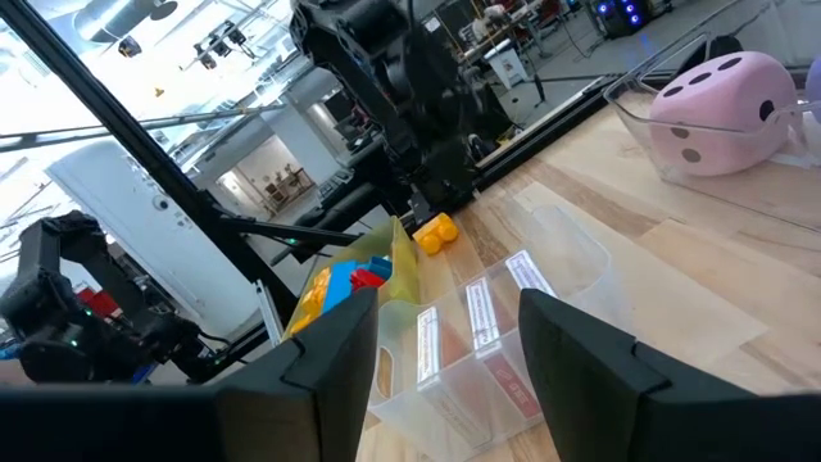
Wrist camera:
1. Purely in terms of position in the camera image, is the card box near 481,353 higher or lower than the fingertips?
Lower
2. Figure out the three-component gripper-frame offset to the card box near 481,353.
Right by 3.4 centimeters; down by 10.7 centimeters; forward by 12.4 centimeters
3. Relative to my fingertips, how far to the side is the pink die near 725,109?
Right by 24.6 centimeters
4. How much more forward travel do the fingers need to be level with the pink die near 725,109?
25.7 centimeters
